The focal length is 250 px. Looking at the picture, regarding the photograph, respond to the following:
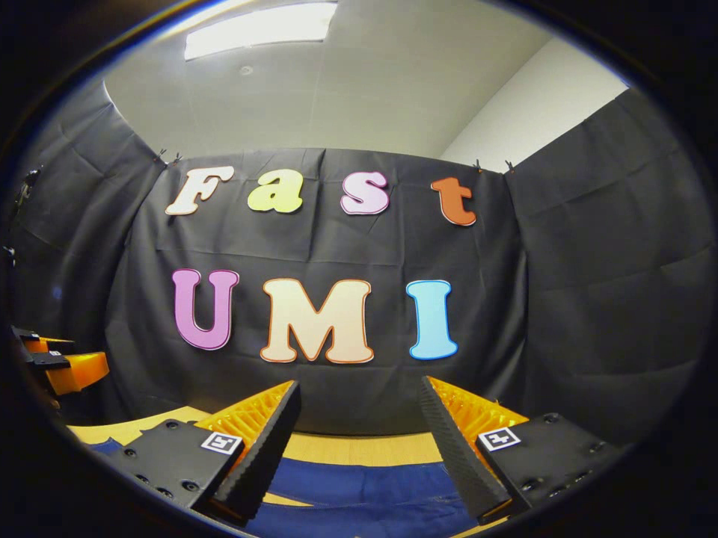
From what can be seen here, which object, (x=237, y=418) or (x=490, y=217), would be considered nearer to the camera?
(x=237, y=418)

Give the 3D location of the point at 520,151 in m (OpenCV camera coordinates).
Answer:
(0.914, -0.774, 0.972)

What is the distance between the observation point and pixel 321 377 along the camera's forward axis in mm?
646

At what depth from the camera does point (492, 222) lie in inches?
34.91

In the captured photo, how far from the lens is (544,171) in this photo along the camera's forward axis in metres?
0.72

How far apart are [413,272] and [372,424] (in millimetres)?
601

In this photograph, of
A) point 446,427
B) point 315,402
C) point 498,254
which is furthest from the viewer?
point 498,254

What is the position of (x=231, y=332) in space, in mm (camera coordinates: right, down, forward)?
(-414, 232, 669)

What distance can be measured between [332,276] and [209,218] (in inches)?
20.70

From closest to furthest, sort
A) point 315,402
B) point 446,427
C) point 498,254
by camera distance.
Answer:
point 446,427
point 315,402
point 498,254

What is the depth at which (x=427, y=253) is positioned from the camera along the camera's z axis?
31.38 inches

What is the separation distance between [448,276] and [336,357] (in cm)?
47.8

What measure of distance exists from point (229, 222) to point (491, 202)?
1078 mm

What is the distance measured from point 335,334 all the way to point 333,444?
421mm

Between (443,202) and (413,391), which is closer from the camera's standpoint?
(413,391)

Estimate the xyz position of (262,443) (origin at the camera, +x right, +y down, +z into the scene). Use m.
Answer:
(-0.040, 0.080, 0.065)

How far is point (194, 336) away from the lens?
2.095 feet

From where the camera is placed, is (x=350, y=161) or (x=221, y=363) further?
(x=350, y=161)

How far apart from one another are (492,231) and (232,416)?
1038mm

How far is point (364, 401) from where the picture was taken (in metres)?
0.64

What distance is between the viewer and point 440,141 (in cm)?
188.6

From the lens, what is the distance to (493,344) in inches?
30.14

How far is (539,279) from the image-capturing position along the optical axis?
2.551ft
